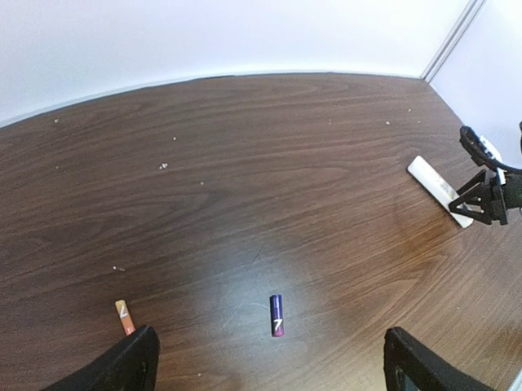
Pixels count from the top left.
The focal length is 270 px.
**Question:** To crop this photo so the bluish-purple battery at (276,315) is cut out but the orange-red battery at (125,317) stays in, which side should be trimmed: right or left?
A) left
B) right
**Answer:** B

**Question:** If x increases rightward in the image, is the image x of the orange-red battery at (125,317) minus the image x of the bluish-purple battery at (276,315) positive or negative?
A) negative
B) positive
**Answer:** A

